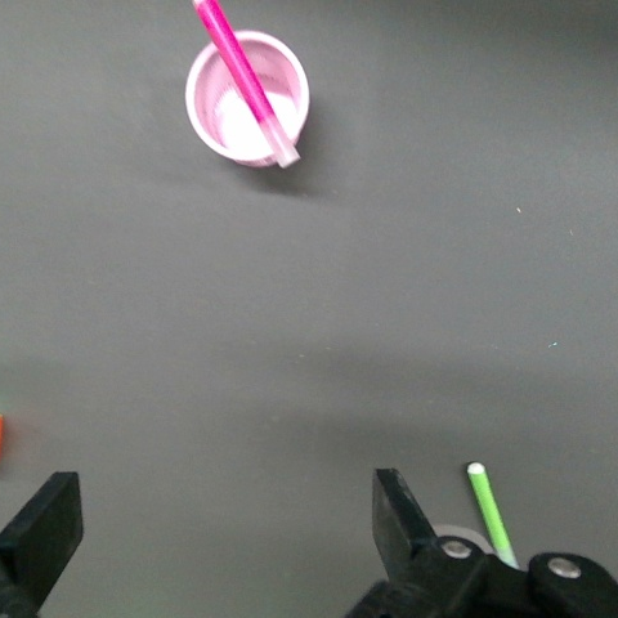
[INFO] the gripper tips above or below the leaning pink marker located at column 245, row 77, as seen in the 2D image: below
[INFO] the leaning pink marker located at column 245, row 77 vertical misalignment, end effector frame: up 208mm
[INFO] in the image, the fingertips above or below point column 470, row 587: above
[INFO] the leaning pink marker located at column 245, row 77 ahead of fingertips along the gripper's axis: 194mm
